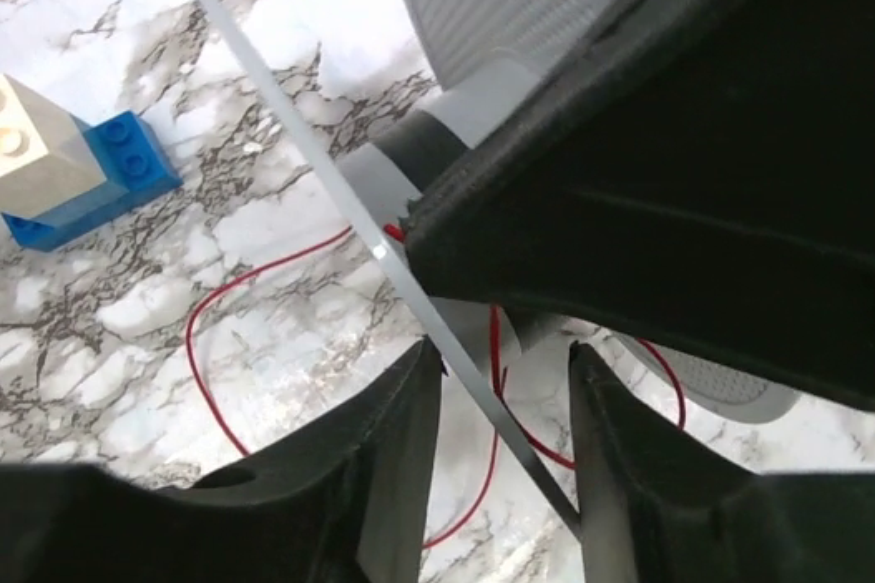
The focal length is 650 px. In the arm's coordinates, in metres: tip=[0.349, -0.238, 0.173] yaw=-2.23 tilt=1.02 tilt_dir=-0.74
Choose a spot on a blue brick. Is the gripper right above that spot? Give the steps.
Blue brick: at (123, 145)
Going straight down, the gripper lands at: (473, 365)
Error right in the image ≈ -0.149 m
Error up in the image ≈ 0.092 m
Image right, in the arm's axes = (cos(yaw), sin(yaw)) = (cos(-2.23), sin(-2.23)) = (-0.612, -0.790)
Image up, in the arm's axes = (-sin(yaw), cos(yaw)) = (0.790, -0.612)
Move = error right × image right + error up × image up = -0.149 × (-0.612, -0.790) + 0.092 × (0.790, -0.612) = (0.164, 0.061) m
Target = tip + move = (0.349, -0.238) + (0.164, 0.061) = (0.513, -0.177) m
Distance to move = √(0.164² + 0.061²) = 0.175 m
Lined up (within 0.02 m)? 0.175 ≥ 0.02, so no
